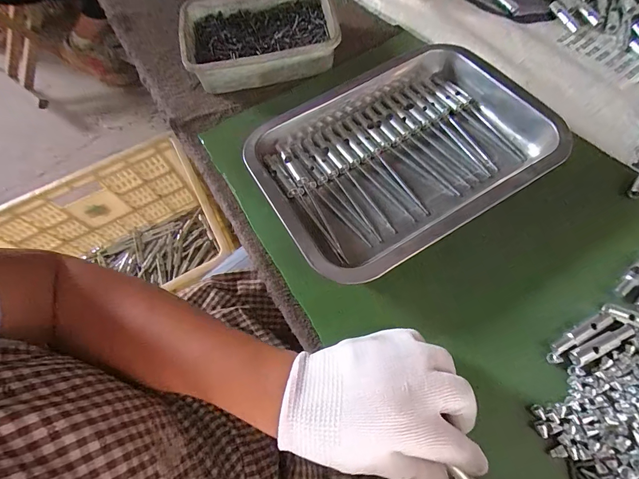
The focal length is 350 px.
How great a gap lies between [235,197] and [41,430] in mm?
232

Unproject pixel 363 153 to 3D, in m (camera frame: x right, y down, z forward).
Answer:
(0.044, -0.087, 0.352)

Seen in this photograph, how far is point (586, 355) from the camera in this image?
0.842ft

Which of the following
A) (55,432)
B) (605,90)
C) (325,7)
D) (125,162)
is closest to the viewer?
(55,432)

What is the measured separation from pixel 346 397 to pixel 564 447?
158 mm

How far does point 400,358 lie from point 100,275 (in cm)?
24.2

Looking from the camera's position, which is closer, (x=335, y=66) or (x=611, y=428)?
(x=611, y=428)

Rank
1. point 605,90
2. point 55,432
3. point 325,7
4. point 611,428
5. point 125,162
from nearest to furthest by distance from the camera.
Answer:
point 55,432 < point 611,428 < point 605,90 < point 325,7 < point 125,162

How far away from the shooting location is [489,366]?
269 millimetres

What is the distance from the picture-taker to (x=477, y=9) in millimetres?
429

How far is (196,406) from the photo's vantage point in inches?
13.10

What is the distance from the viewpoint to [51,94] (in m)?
1.359

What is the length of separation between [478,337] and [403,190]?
5.69 inches

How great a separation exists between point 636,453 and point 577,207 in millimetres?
188

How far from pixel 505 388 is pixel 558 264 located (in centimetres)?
11.4

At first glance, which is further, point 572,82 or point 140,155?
point 140,155

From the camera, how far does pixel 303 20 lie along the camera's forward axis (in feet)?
1.398

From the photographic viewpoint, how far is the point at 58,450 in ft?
0.572

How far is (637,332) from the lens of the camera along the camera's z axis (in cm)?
26.2

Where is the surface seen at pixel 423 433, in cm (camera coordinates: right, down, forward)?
(6.1, 11.2, 20.4)

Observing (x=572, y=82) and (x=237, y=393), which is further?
(x=572, y=82)

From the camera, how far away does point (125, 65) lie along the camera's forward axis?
1.159 meters

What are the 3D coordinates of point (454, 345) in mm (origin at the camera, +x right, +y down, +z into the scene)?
(107, 84, 276)
